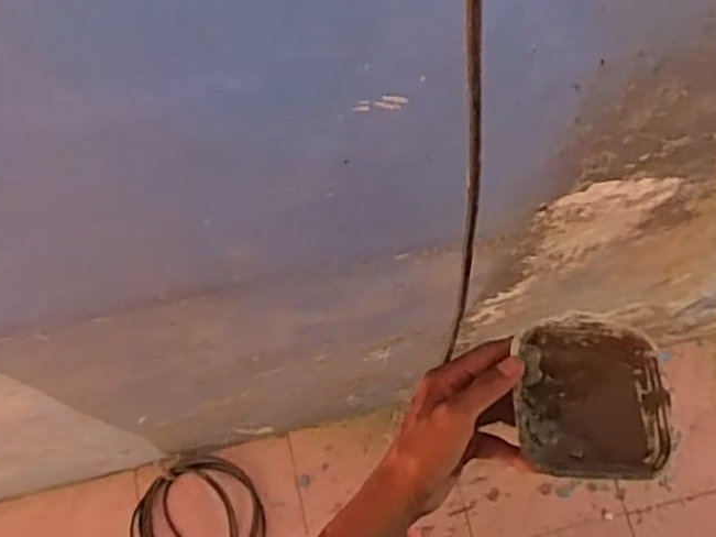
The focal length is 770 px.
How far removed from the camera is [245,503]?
1.397m

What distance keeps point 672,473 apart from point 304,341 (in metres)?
0.868

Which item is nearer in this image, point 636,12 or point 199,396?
point 636,12

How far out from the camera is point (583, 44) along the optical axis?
50.0cm

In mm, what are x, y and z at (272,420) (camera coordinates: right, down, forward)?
(-153, 272, 1372)

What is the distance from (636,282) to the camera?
1.048 metres

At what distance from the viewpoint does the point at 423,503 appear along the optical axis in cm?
54.2

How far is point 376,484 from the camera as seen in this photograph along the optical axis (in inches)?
20.83

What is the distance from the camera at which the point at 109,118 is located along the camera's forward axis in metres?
0.463

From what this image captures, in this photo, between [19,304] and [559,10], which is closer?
[559,10]

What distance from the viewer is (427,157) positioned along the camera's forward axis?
0.600 m

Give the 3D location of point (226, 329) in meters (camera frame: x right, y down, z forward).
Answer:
(-0.149, 0.069, 0.871)

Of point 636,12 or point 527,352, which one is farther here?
point 527,352

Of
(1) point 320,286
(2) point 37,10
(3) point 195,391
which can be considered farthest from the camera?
(3) point 195,391

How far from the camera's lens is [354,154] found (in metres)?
0.568

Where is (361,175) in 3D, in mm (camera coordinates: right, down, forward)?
(3, -73, 600)

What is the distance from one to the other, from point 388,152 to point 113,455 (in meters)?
0.928

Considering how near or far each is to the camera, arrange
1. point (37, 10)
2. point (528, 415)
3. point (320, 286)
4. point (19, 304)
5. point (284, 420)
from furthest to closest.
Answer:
point (284, 420) → point (320, 286) → point (19, 304) → point (528, 415) → point (37, 10)

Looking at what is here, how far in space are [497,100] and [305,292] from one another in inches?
13.81

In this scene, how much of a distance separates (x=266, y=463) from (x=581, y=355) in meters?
0.957

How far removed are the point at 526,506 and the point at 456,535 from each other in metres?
0.144

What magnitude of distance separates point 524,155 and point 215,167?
0.254 meters

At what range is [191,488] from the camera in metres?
1.415
